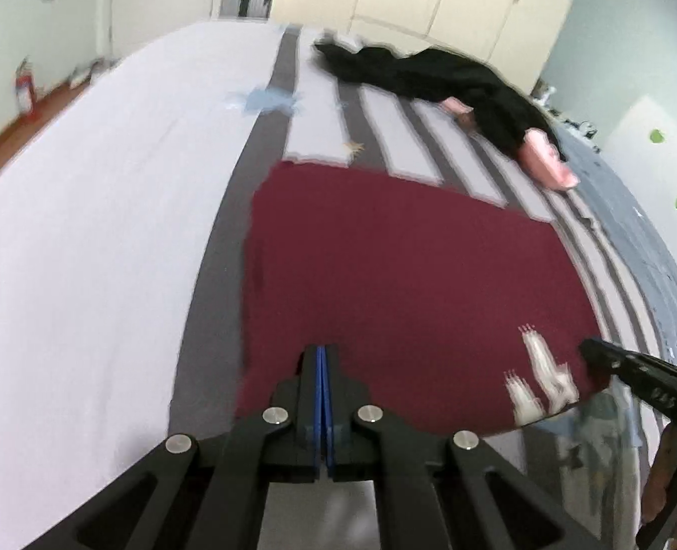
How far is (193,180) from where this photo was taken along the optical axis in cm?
21.4

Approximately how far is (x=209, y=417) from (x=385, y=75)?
1.750 feet

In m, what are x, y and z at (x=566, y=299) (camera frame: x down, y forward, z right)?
(0.020, 0.203, 0.188)

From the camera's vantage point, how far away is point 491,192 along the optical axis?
33.2 cm

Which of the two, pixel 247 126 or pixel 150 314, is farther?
pixel 247 126

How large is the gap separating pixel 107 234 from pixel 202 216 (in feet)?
0.233

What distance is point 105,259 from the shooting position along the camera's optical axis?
0.155m

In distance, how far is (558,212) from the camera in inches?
14.77

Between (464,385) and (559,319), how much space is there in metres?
0.114

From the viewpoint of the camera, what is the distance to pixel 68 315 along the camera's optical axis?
0.417 feet

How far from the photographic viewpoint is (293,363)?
13.0 cm

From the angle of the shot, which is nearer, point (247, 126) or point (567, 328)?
point (567, 328)

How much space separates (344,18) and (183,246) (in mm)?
1523

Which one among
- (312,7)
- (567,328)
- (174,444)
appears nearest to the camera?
(174,444)

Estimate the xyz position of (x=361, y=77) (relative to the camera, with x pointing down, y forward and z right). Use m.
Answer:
(-0.320, 0.427, 0.042)

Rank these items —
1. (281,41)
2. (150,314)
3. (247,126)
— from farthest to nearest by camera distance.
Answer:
(281,41) > (247,126) > (150,314)

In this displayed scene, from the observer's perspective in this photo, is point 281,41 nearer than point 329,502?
No

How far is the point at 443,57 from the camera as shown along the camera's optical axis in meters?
0.489

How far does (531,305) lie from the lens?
0.187 meters

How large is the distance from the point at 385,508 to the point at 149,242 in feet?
0.632

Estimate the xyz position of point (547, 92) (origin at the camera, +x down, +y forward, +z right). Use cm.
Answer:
(-106.4, 127.4, 126.5)

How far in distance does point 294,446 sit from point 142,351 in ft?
0.366

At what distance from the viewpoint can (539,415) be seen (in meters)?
0.142
